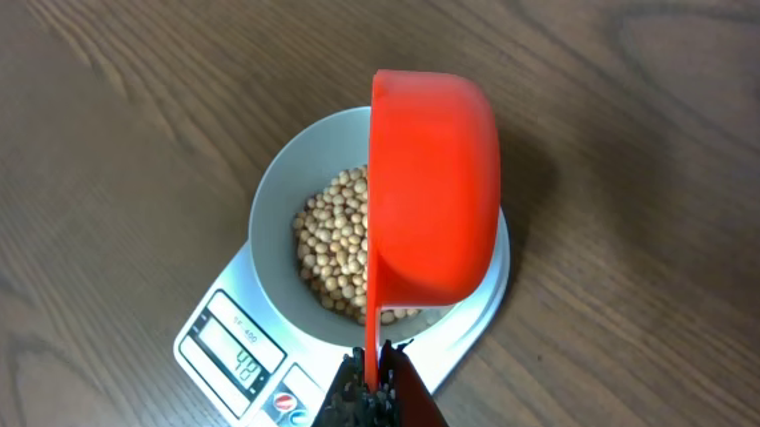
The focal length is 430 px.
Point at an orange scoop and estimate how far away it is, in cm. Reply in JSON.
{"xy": [434, 165], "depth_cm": 9.0}
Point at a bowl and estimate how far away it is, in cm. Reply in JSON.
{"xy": [328, 150], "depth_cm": 23.6}
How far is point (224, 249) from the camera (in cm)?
31.9
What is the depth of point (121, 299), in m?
0.334
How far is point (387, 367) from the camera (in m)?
0.087
